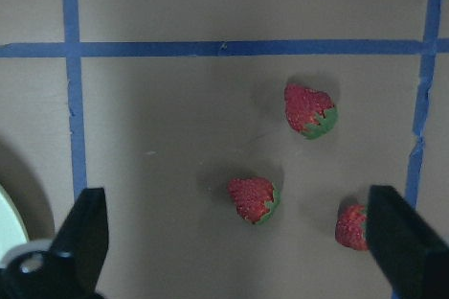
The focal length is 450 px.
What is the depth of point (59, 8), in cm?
28.9
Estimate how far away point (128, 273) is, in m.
0.336
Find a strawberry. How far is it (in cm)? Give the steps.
Pixel: (309, 108)
Edges: (286, 107), (335, 121)
Size in the image = √((335 - 286)² + (121 - 107)²) = 51 px
Real size ≈ 3.2 cm
Depth = focal length · real size / size in the image = 450 · 3.2 / 51 = 28.2 cm
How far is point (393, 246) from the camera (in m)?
0.124
